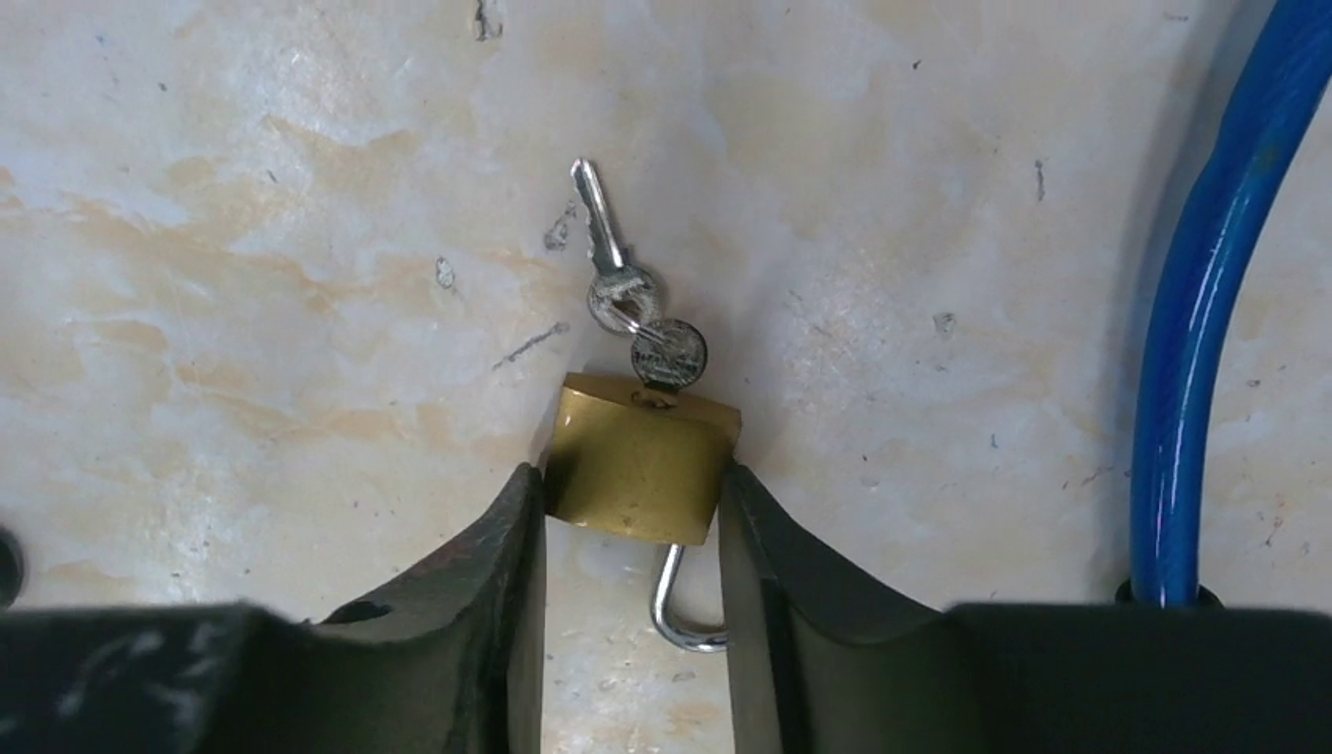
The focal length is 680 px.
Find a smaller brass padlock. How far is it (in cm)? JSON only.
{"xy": [644, 440], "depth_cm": 13.7}
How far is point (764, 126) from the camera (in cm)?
12.4
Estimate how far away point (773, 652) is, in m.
0.079
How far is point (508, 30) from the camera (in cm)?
11.9
